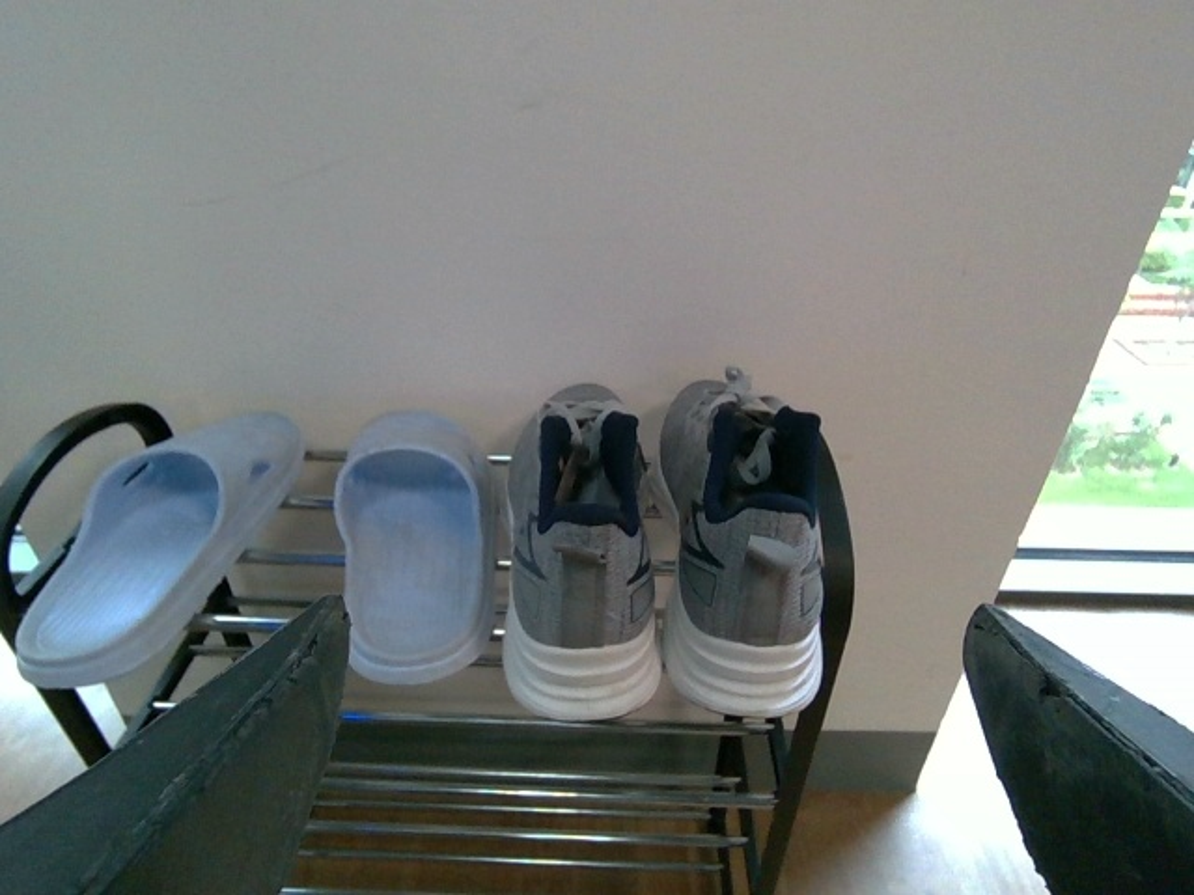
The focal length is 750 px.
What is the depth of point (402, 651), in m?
0.390
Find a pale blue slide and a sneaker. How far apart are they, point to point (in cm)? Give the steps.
Pale blue slide: pixel (172, 513), depth ≈ 45.5 cm
Sneaker: pixel (583, 657), depth ≈ 37.3 cm
Offset across the image ≈ 26.3 cm
Depth offset = 45.5 - 37.3 = 8.2 cm
Total distance = √(offset across the image² + depth offset²) = √(26.3² + 8.2²) = 27.5 cm
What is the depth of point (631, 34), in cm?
43.7
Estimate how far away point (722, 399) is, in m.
0.489
